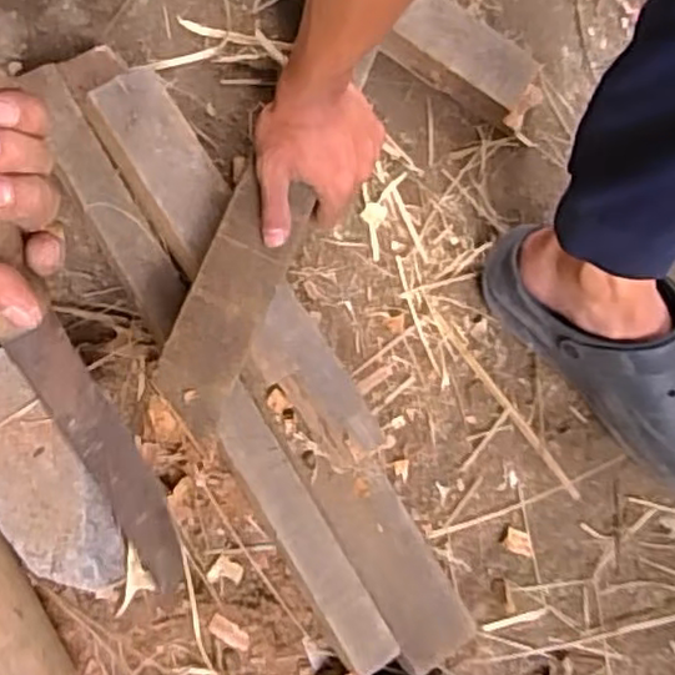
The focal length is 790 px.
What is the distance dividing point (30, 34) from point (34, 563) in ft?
1.501

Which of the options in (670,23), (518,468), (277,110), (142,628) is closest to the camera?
(670,23)

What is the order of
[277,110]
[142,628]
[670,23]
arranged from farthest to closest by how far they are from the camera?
[142,628], [277,110], [670,23]

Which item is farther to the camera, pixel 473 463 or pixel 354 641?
pixel 473 463

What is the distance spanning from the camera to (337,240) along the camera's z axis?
2.318 feet

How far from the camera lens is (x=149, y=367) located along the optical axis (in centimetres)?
65.5

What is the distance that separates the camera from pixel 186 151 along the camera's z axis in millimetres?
605

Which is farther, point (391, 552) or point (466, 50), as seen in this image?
point (466, 50)

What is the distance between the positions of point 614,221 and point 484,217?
0.665 feet

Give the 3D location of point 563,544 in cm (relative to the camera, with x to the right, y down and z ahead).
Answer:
(18.4, 16.9, 70.1)

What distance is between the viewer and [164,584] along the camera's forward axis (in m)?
0.503

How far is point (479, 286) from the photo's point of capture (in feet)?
2.406

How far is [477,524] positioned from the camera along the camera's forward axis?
0.690 meters

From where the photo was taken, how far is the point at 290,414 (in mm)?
632

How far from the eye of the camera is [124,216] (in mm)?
610

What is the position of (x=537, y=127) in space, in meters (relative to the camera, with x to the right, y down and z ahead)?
(0.189, -0.201, 0.764)

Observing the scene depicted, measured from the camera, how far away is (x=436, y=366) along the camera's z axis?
70.7 cm

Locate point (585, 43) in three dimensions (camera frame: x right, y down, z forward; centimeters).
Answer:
(24.5, -29.3, 78.8)

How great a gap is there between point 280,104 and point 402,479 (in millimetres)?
328

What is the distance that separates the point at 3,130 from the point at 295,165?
30.3 centimetres

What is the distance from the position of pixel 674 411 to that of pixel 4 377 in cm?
51.4

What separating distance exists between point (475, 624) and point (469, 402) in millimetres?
176

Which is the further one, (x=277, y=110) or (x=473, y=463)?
(x=473, y=463)
